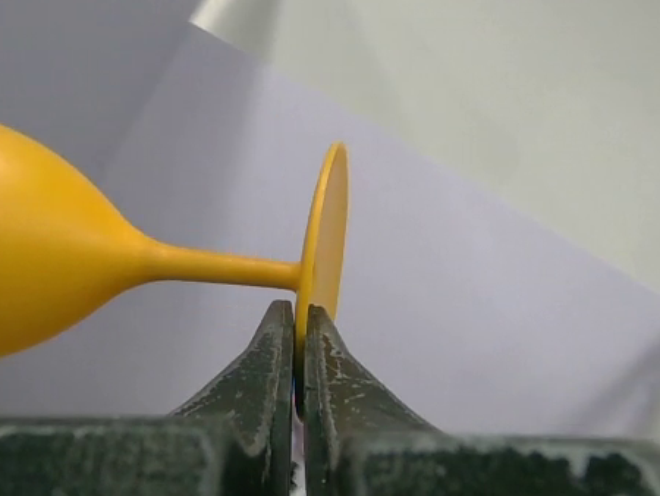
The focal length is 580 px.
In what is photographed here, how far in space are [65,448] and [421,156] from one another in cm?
95.7

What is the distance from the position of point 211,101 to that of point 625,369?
2.652 feet

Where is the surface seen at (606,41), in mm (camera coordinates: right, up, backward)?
(460, 344, -964)

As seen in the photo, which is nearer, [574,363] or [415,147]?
[574,363]

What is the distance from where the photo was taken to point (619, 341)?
909 millimetres

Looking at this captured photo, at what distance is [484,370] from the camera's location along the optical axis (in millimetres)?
915

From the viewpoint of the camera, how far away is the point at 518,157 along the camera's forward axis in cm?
96.1

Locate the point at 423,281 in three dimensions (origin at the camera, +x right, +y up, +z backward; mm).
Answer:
(149, -53, -935)

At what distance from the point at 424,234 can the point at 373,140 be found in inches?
7.03

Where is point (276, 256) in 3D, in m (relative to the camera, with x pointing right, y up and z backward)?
(-0.089, -0.013, -0.953)

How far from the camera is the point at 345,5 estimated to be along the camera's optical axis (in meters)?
1.02

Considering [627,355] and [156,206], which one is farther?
[156,206]

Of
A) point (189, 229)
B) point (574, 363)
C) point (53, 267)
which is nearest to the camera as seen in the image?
point (53, 267)

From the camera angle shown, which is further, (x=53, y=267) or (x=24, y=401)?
(x=24, y=401)

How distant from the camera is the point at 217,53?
1014 millimetres

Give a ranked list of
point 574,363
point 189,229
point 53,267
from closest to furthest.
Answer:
point 53,267 < point 574,363 < point 189,229

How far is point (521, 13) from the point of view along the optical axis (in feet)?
3.23

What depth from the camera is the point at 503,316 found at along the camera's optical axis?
919mm

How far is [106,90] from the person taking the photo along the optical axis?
899mm

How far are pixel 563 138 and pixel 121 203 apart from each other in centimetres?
76.6

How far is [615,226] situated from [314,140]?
0.51 m

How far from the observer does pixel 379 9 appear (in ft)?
3.33

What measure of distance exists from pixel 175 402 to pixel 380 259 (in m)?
0.42
